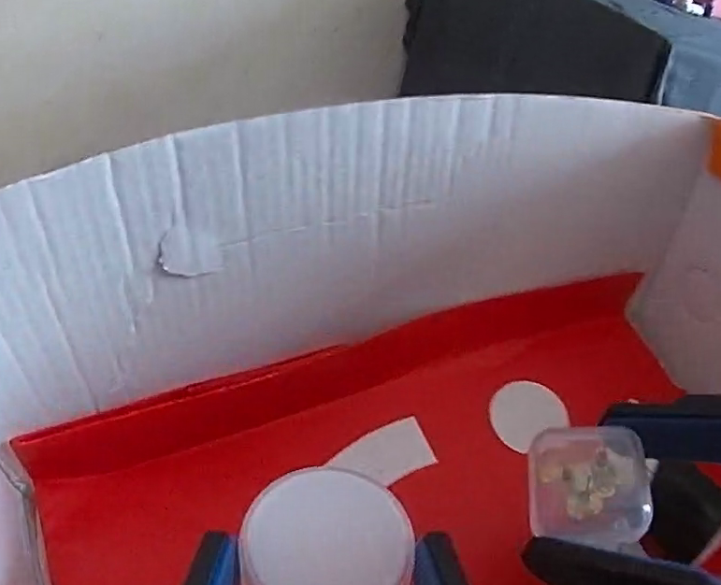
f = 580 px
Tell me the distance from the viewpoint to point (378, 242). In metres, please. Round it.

About 0.17 m.

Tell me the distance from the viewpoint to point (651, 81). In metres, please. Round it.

About 0.67 m.

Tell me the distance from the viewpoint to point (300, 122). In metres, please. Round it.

About 0.14 m.

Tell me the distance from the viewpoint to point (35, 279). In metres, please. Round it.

About 0.13 m.

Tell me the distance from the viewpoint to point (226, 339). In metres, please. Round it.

About 0.17 m.

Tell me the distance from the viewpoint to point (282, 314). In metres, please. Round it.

About 0.17 m.

